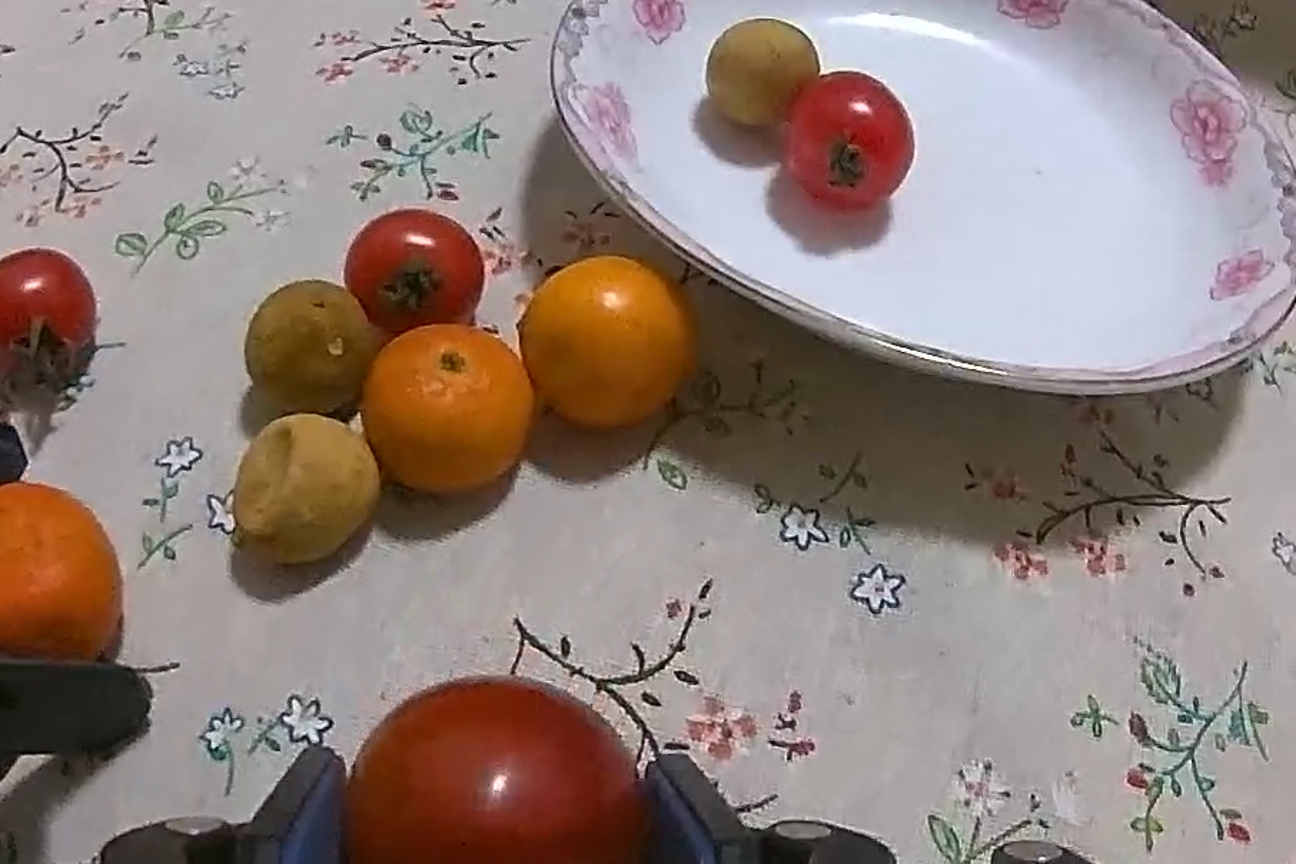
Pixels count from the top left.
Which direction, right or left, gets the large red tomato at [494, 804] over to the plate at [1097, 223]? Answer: right
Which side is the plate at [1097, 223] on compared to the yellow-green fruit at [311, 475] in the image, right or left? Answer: right
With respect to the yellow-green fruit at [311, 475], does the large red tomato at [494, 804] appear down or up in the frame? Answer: down
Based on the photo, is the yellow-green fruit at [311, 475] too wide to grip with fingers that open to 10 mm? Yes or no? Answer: yes
